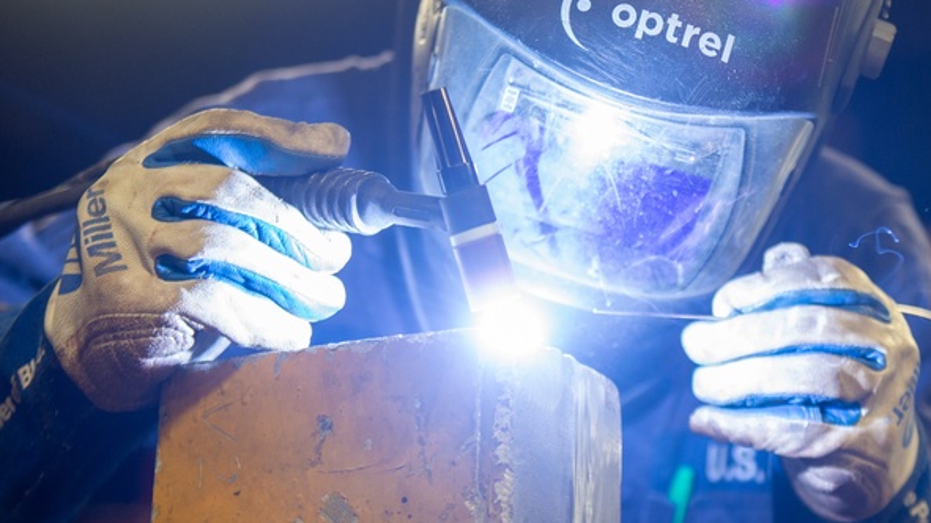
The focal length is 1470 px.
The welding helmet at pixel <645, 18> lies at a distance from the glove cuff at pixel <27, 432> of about 37.7 cm.
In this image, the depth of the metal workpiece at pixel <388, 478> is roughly 65.3 cm.
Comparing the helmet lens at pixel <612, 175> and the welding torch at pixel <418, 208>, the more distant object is the helmet lens.
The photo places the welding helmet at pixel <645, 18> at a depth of 75.7 cm.
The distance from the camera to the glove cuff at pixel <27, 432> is 74.2 cm.
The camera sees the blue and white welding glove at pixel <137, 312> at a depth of 68.3 cm.
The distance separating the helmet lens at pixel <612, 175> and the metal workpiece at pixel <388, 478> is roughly 21.7 cm.
